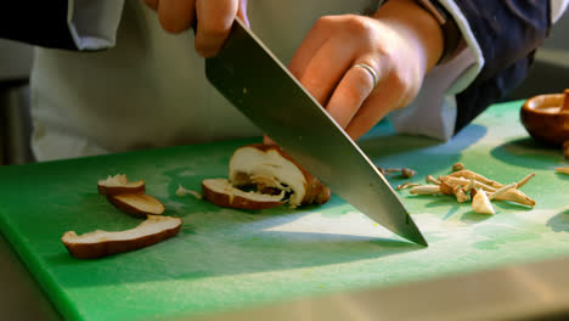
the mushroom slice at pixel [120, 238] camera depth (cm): 57.9
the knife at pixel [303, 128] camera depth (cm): 62.2
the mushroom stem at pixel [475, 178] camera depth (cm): 68.7
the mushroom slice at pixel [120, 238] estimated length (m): 0.071
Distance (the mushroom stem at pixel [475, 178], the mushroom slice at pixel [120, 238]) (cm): 26.6
